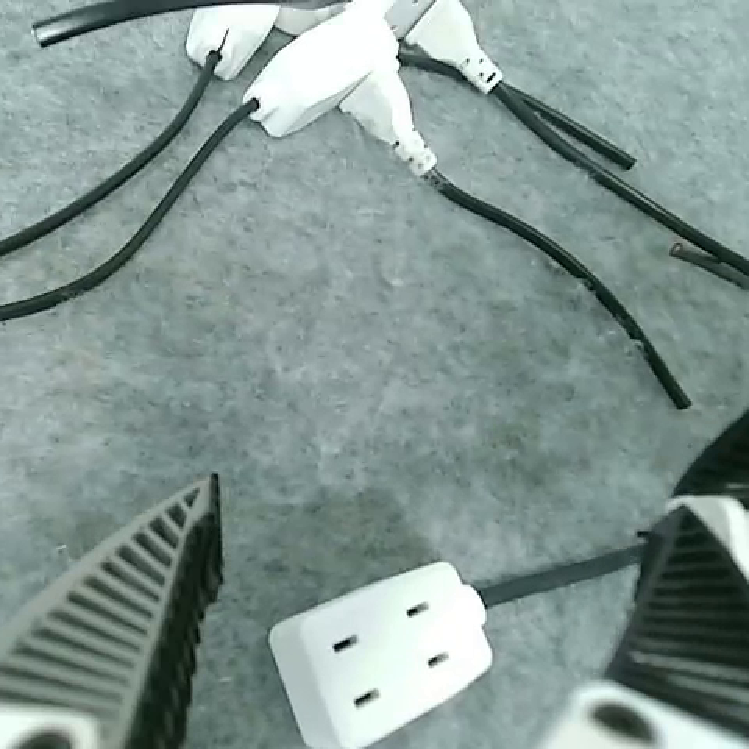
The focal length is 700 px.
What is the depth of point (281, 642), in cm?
16.5
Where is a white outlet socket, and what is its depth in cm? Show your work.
Pixel: (381, 654)
Edges: (288, 698), (486, 616)
Apparent size = √((486 - 288)² + (698 - 616)²) = 214 px
Actual size ≈ 5.2 cm
Distance from the camera = focal length · actual size / apparent size = 700 · 5.2 / 214 = 17.0 cm
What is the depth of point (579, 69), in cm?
31.7
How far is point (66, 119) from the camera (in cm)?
21.8
